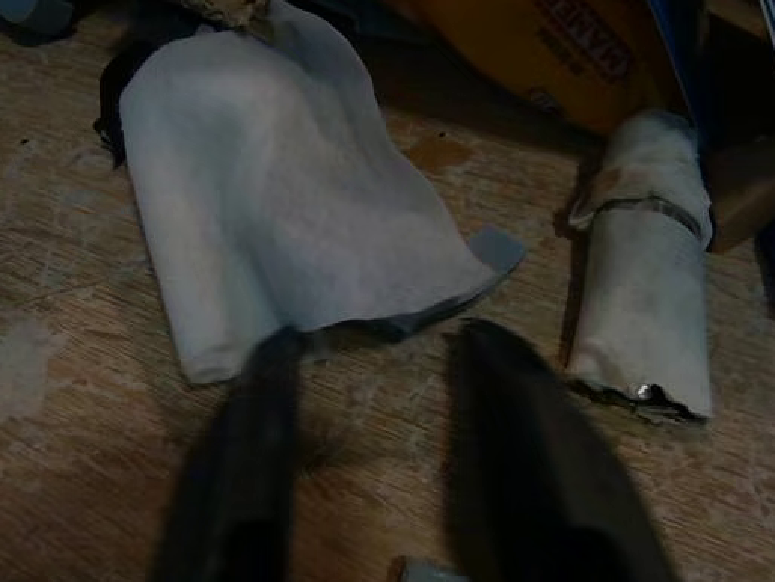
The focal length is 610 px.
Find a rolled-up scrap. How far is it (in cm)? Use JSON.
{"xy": [640, 263], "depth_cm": 12.8}
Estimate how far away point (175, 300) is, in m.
0.118
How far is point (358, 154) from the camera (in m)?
0.131
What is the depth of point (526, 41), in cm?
16.5
